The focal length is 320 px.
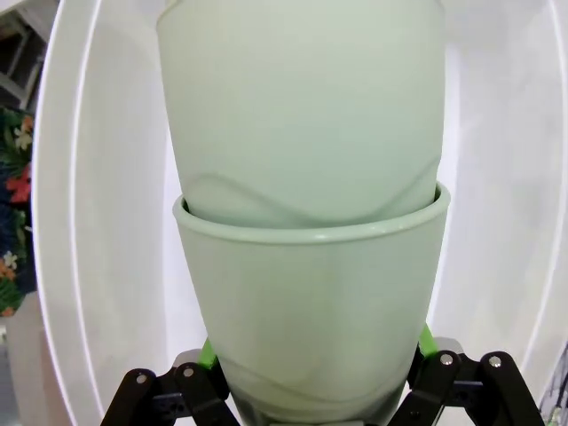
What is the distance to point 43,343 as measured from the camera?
0.323 meters

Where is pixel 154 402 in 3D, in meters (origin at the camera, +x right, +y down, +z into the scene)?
(-0.041, 0.057, 0.084)

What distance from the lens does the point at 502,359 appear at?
0.080m

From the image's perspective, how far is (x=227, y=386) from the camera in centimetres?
10.2

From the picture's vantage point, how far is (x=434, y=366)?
8.6 centimetres

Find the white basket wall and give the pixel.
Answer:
[98, 223]

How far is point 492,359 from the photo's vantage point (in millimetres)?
81

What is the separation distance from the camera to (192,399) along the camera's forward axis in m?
0.082

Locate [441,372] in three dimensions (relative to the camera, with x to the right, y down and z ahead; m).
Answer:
(0.048, 0.047, 0.083)

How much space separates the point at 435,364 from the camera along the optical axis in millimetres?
87

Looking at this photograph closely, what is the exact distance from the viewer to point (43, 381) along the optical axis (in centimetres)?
31.2
